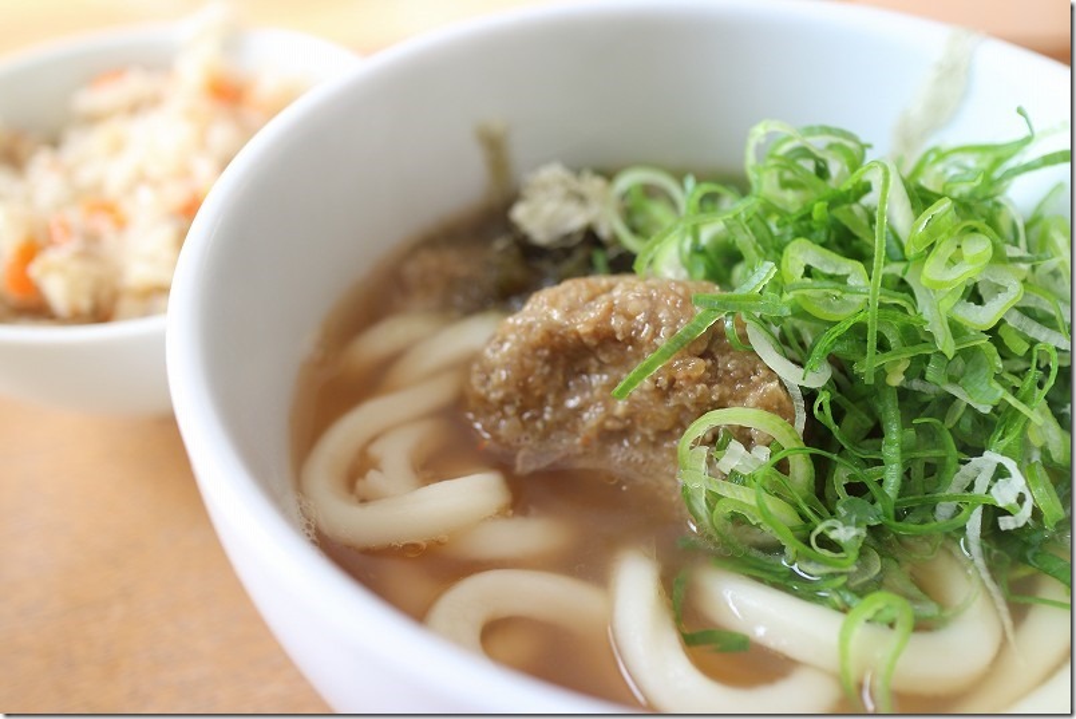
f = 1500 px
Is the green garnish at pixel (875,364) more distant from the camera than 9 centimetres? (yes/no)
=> Yes.
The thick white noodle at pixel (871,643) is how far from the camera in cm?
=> 20.1 centimetres.
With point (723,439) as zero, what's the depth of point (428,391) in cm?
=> 3.4 centimetres.
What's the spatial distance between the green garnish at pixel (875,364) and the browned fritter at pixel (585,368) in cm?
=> 4.5 centimetres.
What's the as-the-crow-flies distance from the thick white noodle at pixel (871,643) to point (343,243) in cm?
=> 10.8 centimetres.
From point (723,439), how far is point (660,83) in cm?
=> 8.4 centimetres.
